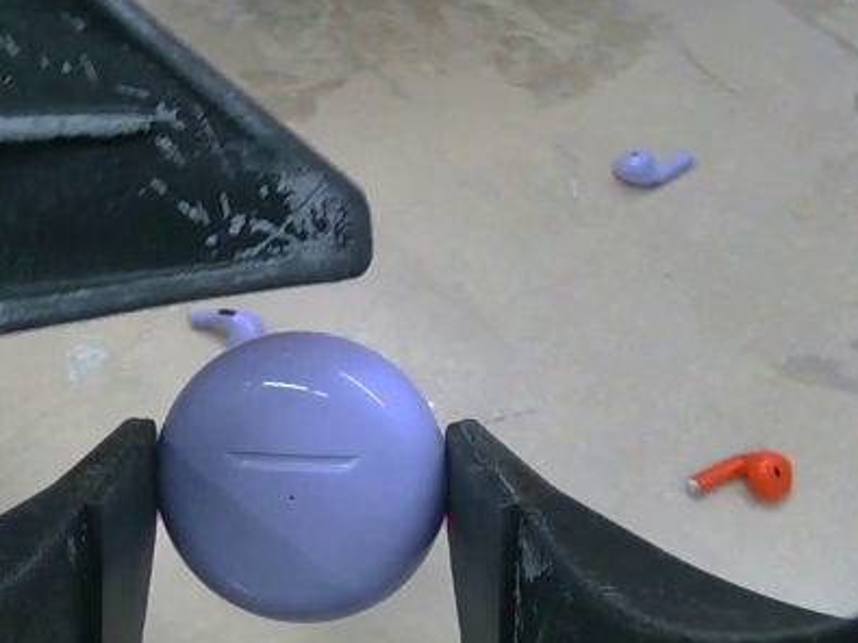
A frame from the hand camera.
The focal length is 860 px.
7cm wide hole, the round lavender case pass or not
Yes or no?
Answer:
Yes.
